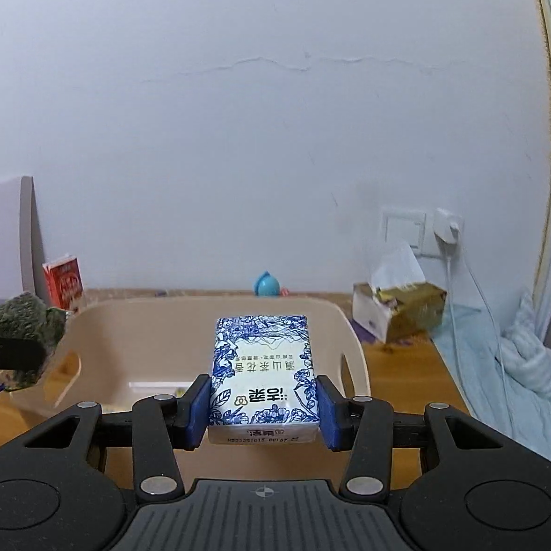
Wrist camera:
Operator: gripper aperture needed for the blue-and-white packet at (263, 372) (millimeters)?
Robot: 41mm.
Operator: From this vantage point, how far off is the blue-and-white packet at (263, 372) (millimeters)?
Robot: 137mm.
